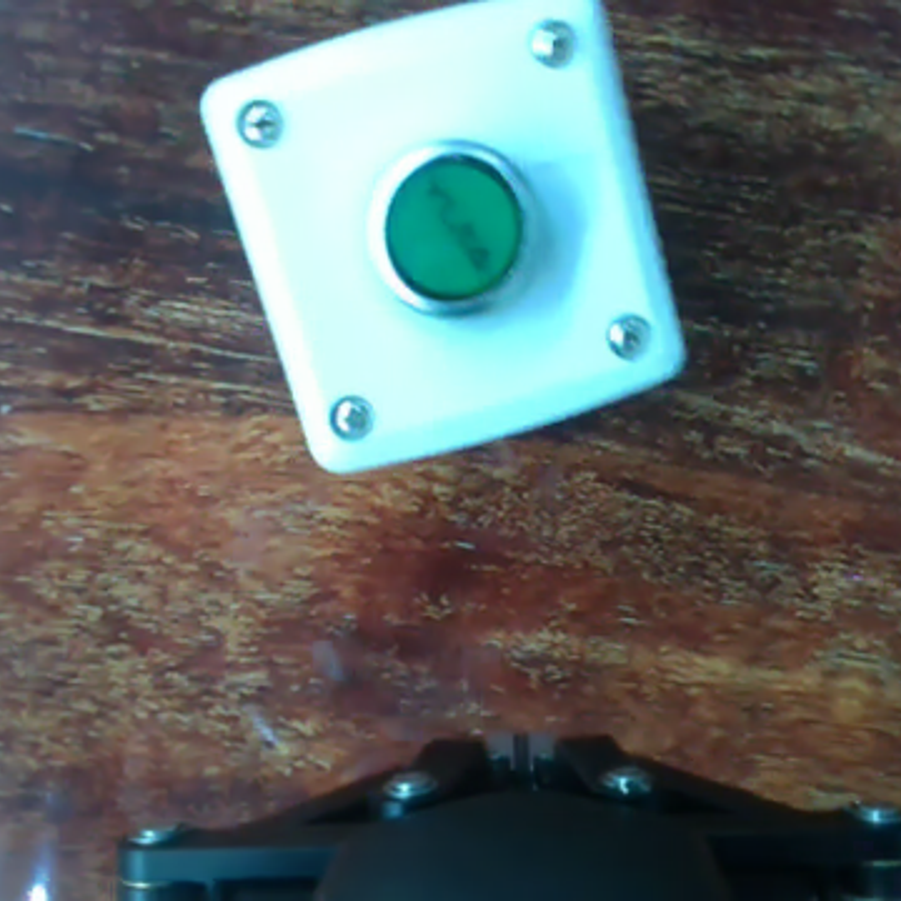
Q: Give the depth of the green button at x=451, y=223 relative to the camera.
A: Approximately 0.185 m.
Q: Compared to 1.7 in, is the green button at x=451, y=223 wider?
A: no
